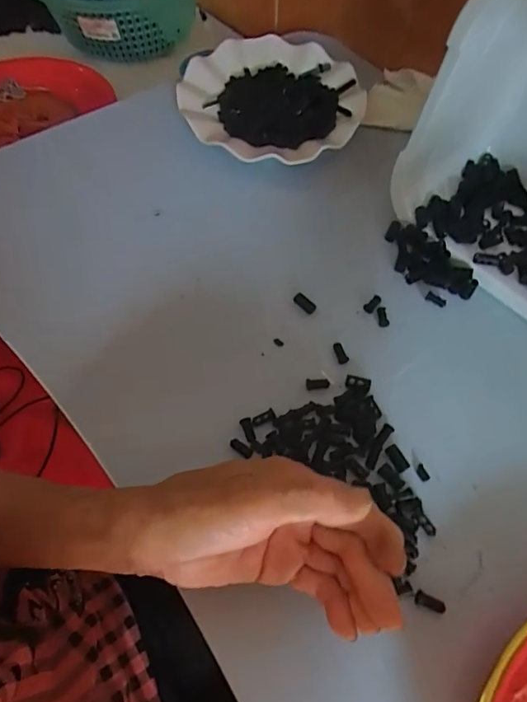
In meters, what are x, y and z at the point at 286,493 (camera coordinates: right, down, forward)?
(0.011, 0.067, 0.216)

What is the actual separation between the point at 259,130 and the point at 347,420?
29.6cm

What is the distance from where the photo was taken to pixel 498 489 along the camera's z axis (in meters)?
0.299

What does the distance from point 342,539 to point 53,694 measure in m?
0.219

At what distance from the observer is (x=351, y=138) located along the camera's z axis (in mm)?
434

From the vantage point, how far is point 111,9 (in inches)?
22.00

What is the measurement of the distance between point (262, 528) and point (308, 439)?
0.363ft

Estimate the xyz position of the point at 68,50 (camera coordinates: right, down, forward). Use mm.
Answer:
(-301, -464, 714)

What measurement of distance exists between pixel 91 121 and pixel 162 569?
1.338 ft

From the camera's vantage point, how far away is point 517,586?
0.884ft

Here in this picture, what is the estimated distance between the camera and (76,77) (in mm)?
594

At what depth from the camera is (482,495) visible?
0.298 m

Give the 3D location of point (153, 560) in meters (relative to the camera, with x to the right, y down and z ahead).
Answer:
(-0.055, 0.105, 0.229)

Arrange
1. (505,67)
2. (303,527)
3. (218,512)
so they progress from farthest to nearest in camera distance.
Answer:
(505,67) > (303,527) > (218,512)

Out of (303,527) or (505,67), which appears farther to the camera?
(505,67)

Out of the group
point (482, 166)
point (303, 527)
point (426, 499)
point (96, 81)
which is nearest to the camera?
point (303, 527)

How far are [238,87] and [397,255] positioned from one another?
251 millimetres

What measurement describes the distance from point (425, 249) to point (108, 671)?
404mm

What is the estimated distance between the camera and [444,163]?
0.399 metres

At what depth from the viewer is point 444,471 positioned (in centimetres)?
30.7

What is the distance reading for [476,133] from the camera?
0.397 meters

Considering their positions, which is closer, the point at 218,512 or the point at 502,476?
the point at 218,512

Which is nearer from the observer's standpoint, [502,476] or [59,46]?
[502,476]
